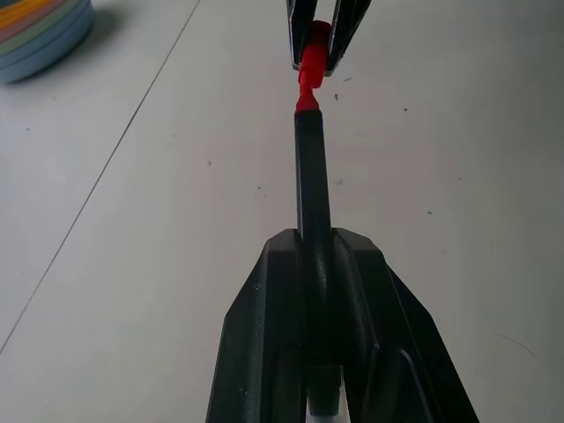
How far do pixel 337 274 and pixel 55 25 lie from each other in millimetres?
403

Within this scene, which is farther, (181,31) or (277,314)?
(181,31)

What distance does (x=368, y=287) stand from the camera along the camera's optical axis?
67 mm

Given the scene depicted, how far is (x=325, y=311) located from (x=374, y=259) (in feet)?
0.054

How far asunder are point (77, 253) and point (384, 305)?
220 mm

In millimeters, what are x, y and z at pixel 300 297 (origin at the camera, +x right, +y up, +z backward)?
(3, -16, -65)

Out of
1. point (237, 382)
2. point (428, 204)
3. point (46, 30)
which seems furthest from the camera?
point (46, 30)

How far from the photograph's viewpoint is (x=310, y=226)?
9.0 centimetres

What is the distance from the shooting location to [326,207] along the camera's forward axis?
93mm

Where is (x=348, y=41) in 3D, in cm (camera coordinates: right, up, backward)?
(2.3, 6.0, -12.1)

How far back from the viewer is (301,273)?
0.071 metres

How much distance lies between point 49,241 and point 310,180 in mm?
220

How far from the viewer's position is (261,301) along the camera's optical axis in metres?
0.066

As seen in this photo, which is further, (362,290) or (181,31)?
(181,31)

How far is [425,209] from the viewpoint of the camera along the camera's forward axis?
0.589ft

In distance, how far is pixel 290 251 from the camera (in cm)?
7.7

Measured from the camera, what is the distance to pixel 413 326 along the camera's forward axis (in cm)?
6.2
